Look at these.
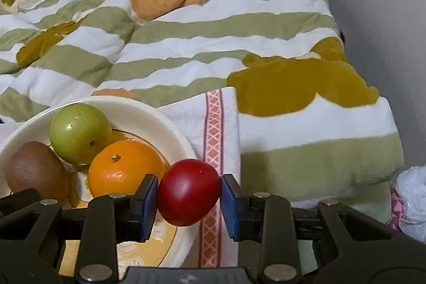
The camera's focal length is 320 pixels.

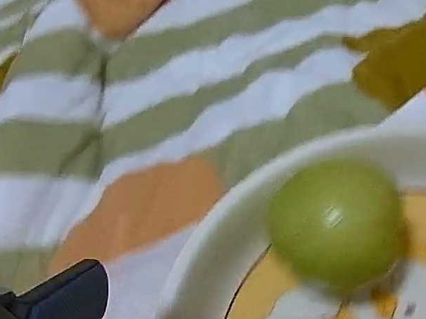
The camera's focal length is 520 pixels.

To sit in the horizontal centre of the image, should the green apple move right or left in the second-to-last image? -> right
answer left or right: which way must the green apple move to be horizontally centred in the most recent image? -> left
